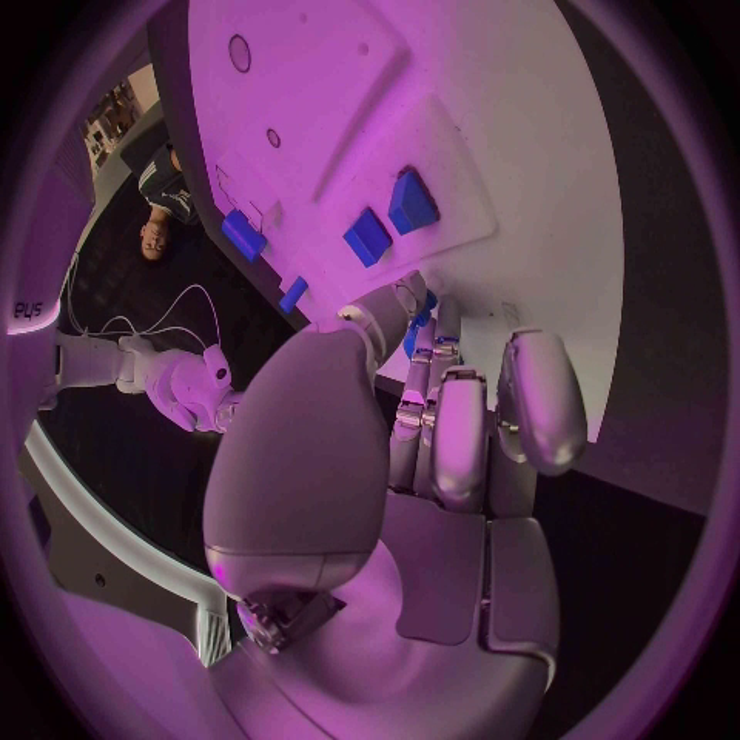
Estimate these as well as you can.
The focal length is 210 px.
Which is at less depth: the spot at pixel (427, 213) or the spot at pixel (437, 278)? Answer: the spot at pixel (427, 213)
i need the depth for the spot at pixel (498, 184)
Report lengths in centimetres. Answer: 6.1 cm
How far does the spot at pixel (329, 151) lie from the point of view of this shot, in centimetres? Answer: 8.7 cm
the depth at the spot at pixel (494, 195), in centimetres? Answer: 6.5 cm
Give an estimate of the distance between the spot at pixel (494, 195) and the spot at pixel (498, 184). Report lengths in centimetres. Answer: 0.5 cm
Distance of the spot at pixel (520, 239) from the lens, in centimetres? Answer: 7.2 cm
